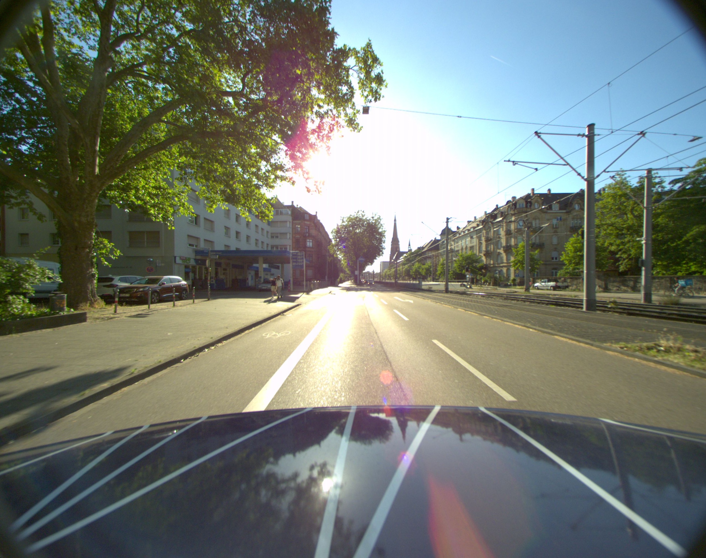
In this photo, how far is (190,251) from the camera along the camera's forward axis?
95.0 ft

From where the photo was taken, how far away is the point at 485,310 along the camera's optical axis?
11.1 metres

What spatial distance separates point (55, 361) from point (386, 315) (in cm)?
957

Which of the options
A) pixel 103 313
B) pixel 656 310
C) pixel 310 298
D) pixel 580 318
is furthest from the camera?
pixel 310 298

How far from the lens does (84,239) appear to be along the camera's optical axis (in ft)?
32.0

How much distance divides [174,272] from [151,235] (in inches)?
178

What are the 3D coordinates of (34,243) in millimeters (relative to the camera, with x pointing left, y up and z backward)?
(35298, 4184, -27381)

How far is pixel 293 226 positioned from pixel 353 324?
53737 millimetres

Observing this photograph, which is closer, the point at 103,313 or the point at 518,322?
the point at 518,322

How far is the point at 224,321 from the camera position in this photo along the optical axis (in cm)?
942

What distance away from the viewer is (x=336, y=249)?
68566mm

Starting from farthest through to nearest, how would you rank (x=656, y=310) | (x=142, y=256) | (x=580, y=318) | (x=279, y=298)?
(x=142, y=256), (x=279, y=298), (x=656, y=310), (x=580, y=318)

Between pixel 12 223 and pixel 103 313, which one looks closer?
pixel 103 313

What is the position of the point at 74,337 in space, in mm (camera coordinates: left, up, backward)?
(7478, -1475, -6621)

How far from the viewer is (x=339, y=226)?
69.8 m

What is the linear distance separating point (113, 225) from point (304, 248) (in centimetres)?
3559

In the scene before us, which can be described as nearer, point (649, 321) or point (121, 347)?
point (121, 347)

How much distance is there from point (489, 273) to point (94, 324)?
203ft

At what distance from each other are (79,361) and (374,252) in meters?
63.1

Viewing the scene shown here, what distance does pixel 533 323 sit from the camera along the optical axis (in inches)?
310

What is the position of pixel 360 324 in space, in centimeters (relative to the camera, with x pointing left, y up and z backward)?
(-21, -156, -908)

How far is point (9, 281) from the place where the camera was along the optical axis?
20.9 ft

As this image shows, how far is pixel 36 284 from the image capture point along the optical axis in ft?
23.1
